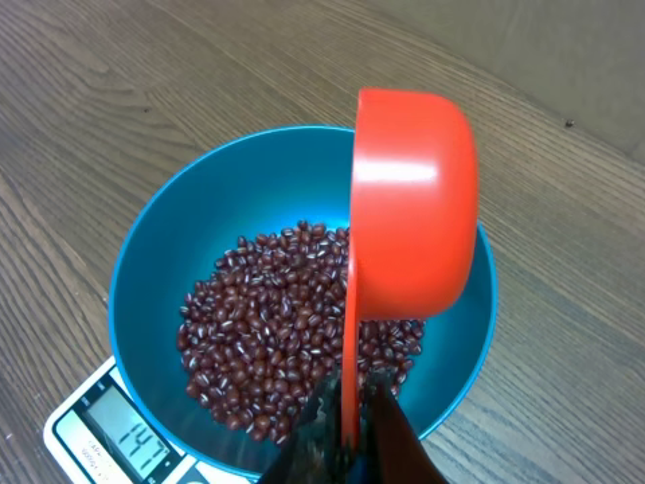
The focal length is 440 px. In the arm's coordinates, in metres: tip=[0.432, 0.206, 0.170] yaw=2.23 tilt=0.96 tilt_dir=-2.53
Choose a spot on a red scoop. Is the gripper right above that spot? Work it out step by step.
Red scoop: pixel (410, 202)
Going straight down, the gripper lands at: (341, 458)
Error right in the picture ≈ 0.008 m
Error up in the picture ≈ 0.037 m
Picture right, in the arm's axes = (cos(yaw), sin(yaw)) = (cos(2.23), sin(2.23)) = (-0.612, 0.790)
Picture up, in the arm's axes = (-sin(yaw), cos(yaw)) = (-0.790, -0.612)
Move = error right × picture right + error up × picture up = 0.008 × (-0.612, 0.790) + 0.037 × (-0.790, -0.612) = (-0.034, -0.016) m
Goal = tip + move = (0.432, 0.206) + (-0.034, -0.016) = (0.398, 0.190) m
Distance to move = √((-0.034)² + (-0.016)²) = 0.038 m
Lined up (within 0.02 m)? 0.038 ≥ 0.02, so no
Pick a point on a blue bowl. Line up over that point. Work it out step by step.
Blue bowl: pixel (152, 276)
Going straight down, the gripper lands at: (341, 458)
Error right in the picture ≈ -0.095 m
Error up in the picture ≈ 0.071 m
Picture right, in the arm's axes = (cos(yaw), sin(yaw)) = (cos(2.23), sin(2.23)) = (-0.612, 0.790)
Picture up, in the arm's axes = (-sin(yaw), cos(yaw)) = (-0.790, -0.612)
Move = error right × picture right + error up × picture up = -0.095 × (-0.612, 0.790) + 0.071 × (-0.790, -0.612) = (0.002, -0.119) m
Goal = tip + move = (0.432, 0.206) + (0.002, -0.119) = (0.434, 0.087) m
Distance to move = √(0.002² + (-0.119)²) = 0.119 m
Lined up to begin with (within 0.02 m)? 0.119 ≥ 0.02, so no
